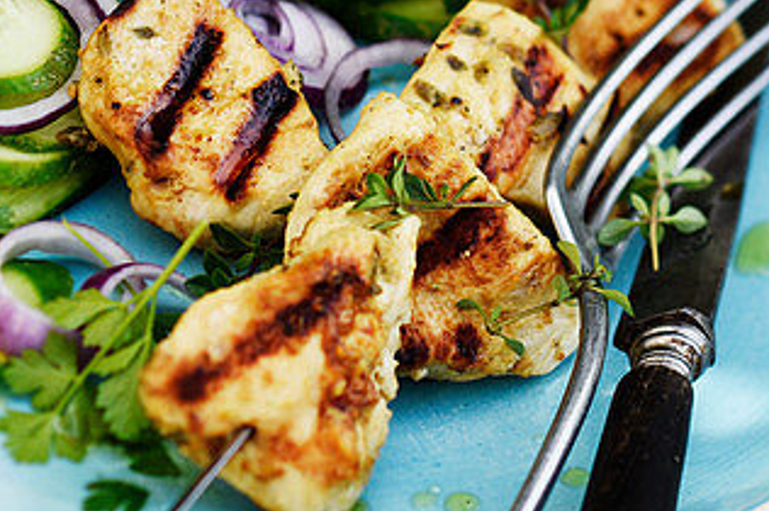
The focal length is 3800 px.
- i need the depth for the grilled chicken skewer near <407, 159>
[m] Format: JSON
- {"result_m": 0.663}
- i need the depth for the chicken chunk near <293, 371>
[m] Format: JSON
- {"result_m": 0.612}
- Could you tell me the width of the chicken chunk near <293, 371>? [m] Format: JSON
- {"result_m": 0.038}
